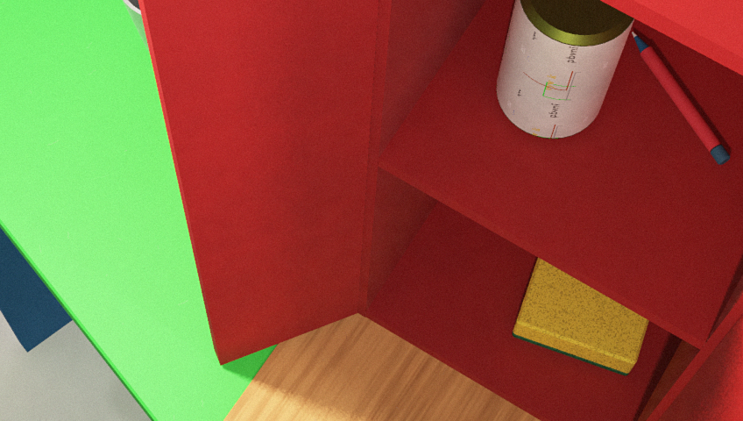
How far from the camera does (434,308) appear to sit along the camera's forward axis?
1.152m

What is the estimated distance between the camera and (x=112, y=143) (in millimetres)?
1214

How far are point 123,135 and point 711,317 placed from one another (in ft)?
1.822

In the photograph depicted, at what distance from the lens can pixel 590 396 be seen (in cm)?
112.8

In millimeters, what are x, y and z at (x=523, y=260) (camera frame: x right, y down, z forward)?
(121, 40, 1170)

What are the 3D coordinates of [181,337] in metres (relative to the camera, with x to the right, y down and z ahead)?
(-0.148, 0.099, 1.150)

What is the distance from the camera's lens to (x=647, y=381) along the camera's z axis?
1.134 metres

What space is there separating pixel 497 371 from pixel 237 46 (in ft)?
1.623

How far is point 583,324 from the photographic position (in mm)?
1114

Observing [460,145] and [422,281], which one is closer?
[460,145]

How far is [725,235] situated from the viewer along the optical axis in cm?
87.8

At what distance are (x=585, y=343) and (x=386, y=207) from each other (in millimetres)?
213

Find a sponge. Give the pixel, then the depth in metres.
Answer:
(578,321), 1.115 metres

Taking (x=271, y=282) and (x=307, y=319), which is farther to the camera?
(x=307, y=319)

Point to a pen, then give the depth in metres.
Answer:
[682, 102], 0.903 metres

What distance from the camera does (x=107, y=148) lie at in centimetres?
121.2

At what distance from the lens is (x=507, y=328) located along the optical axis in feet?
3.764

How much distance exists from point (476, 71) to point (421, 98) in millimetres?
40

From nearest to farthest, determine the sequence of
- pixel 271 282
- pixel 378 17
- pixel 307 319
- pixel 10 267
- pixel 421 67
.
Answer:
pixel 378 17 < pixel 421 67 < pixel 271 282 < pixel 307 319 < pixel 10 267
